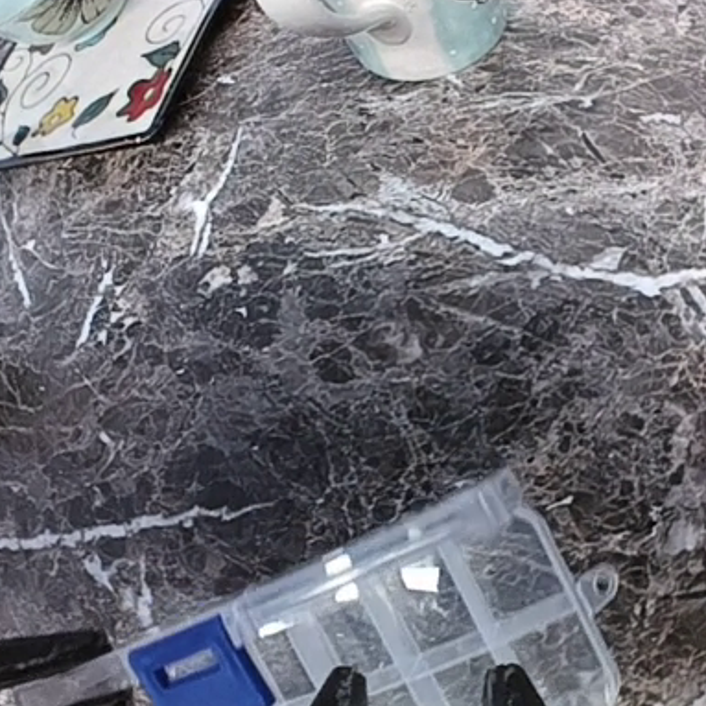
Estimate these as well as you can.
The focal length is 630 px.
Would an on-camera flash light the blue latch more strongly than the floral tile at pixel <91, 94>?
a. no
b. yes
b

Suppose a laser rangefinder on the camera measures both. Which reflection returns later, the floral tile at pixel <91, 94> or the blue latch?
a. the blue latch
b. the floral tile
b

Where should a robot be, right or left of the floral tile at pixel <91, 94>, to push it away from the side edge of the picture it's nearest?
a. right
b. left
b

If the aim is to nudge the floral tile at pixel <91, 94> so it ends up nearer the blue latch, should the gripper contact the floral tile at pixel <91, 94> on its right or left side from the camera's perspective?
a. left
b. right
a

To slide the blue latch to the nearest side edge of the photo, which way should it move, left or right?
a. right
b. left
b

